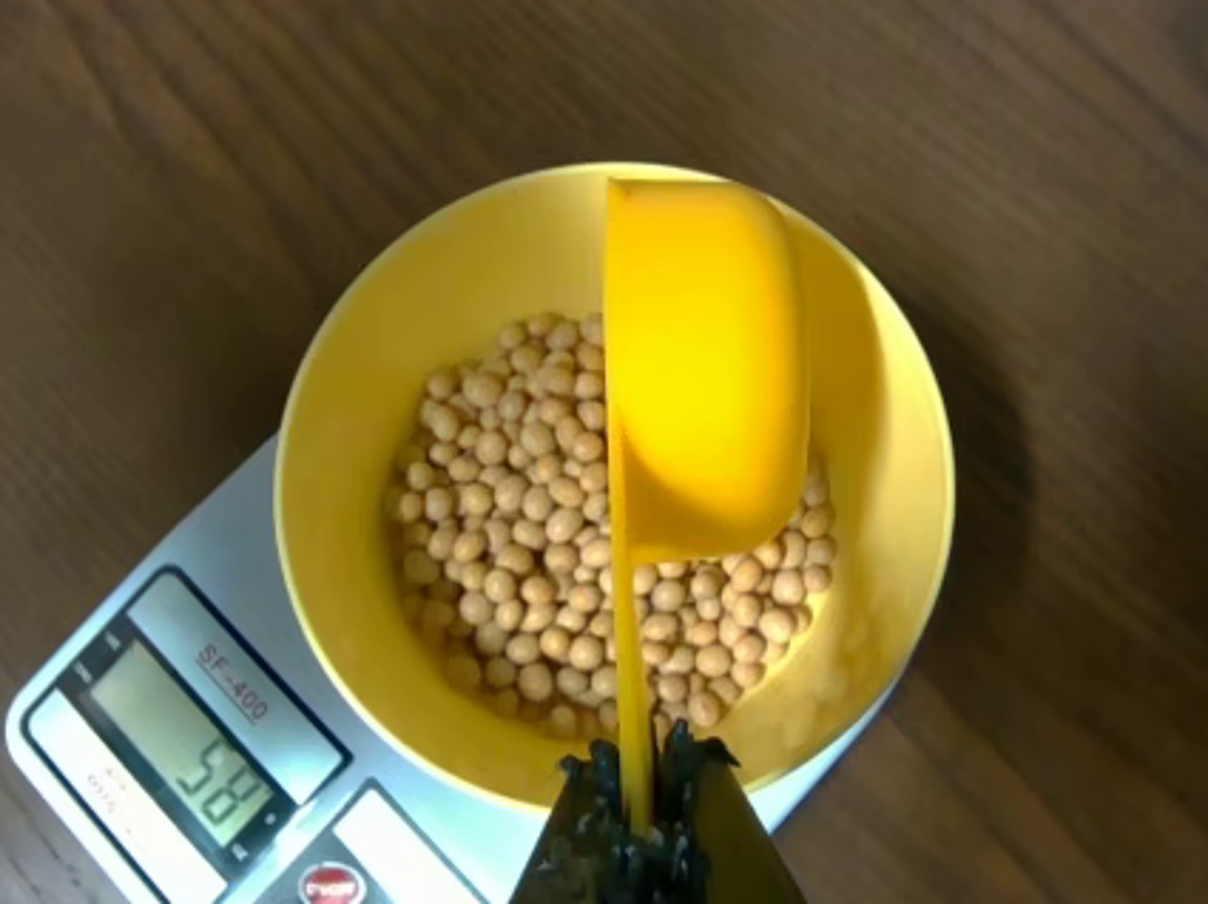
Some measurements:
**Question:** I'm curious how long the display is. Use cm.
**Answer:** Around 5.0 cm, longest side.

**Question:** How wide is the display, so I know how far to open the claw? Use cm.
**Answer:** Around 1.7 cm across.

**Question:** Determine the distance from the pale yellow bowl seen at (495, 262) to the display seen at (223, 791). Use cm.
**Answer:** About 13.7 cm apart.

